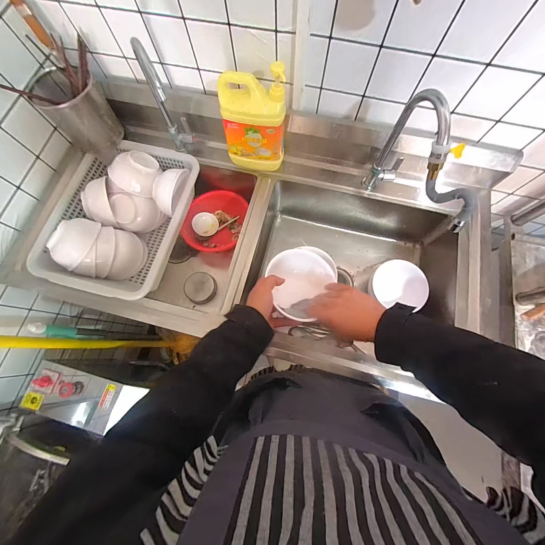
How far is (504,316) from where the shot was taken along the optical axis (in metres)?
0.696

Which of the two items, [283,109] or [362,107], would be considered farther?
[362,107]

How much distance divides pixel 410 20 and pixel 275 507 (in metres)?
0.719

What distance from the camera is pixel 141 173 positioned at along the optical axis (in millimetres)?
728

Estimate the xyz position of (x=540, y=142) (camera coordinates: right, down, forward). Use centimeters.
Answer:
(66.0, -32.0, 61.7)

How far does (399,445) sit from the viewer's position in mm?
315

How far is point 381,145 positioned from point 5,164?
3.065 feet

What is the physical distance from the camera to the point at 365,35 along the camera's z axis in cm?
48.1

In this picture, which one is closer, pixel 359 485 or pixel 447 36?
pixel 359 485

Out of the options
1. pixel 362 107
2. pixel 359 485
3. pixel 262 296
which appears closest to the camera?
pixel 359 485

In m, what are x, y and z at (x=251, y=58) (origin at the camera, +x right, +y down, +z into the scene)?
(-0.048, -0.486, 0.568)

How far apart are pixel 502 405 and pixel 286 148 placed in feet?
2.356

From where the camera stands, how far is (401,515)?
0.631 feet

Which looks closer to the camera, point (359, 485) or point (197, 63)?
point (359, 485)

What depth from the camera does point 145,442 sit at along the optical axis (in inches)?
11.11

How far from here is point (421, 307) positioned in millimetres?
688

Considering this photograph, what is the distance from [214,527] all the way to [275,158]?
679mm

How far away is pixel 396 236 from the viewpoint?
2.734 ft

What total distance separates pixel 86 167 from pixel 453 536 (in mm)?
1024

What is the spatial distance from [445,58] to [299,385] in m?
0.666

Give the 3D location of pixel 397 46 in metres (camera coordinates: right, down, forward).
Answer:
(0.242, -0.437, 0.483)

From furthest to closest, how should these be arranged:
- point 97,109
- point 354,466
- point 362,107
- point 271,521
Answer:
point 97,109
point 362,107
point 354,466
point 271,521

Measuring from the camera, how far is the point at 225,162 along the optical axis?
28.58 inches
